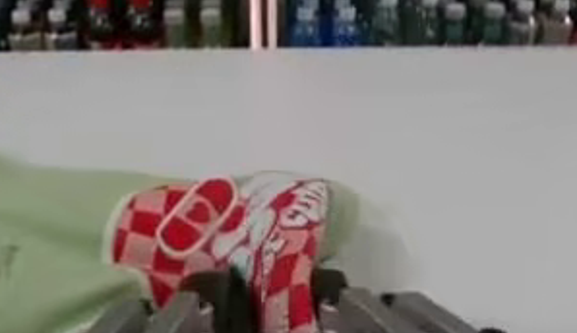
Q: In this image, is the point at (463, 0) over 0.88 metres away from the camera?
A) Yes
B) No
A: A
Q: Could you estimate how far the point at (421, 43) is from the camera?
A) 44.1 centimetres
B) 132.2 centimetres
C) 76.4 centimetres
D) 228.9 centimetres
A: B
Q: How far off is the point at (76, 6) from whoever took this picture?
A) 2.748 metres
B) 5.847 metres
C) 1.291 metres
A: C
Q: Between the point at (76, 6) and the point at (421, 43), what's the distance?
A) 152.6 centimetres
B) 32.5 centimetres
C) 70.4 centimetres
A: C
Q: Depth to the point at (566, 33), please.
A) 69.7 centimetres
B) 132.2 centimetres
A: B
